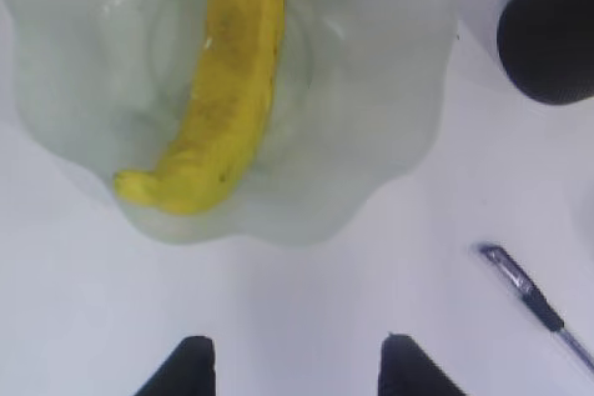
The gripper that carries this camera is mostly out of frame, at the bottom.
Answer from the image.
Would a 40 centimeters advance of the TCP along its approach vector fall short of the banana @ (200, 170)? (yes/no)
no

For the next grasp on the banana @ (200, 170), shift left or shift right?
left

